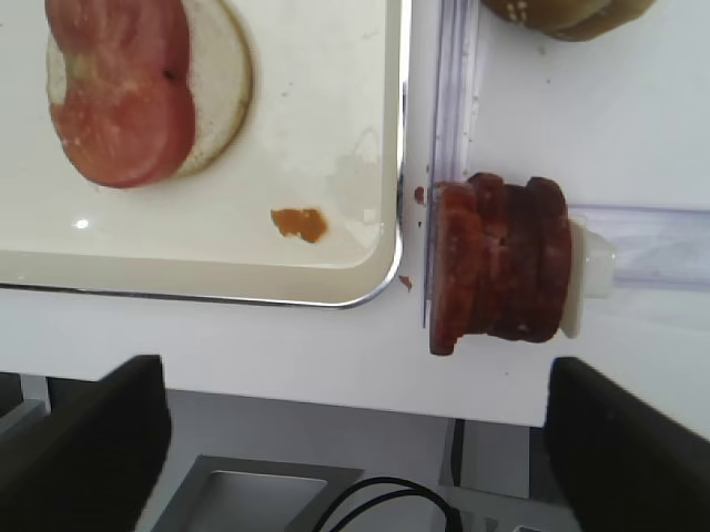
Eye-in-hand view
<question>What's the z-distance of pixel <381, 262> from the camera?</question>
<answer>Depth: 23.8 cm.</answer>
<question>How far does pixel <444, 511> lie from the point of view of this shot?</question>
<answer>Depth: 42.4 cm.</answer>
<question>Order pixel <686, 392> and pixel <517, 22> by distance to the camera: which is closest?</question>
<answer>Pixel <517, 22> is nearer.</answer>
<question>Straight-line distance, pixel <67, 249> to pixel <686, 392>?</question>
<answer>Just about 29.6 cm.</answer>
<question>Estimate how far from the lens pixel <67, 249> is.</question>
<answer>26.6 cm, roughly.</answer>
